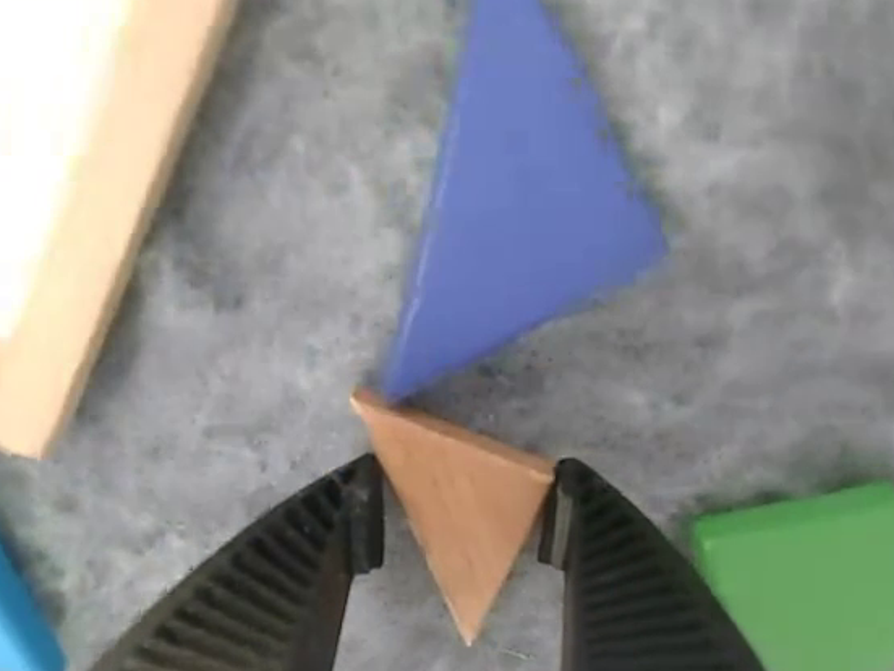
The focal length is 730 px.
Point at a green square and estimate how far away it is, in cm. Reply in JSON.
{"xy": [812, 574], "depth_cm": 13.1}
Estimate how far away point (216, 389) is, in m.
0.12
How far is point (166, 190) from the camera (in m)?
0.11
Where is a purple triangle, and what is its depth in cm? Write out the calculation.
Location: (540, 224)
Opposite edges: (434, 182), (661, 234)
Size in pixels = √((661 - 434)² + (234 - 182)²) = 233 px
True size ≈ 3.6 cm
Distance from the camera = focal length × true size / size in pixels = 730 × 3.6 / 233 = 11.3 cm
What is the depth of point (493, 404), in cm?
12.4
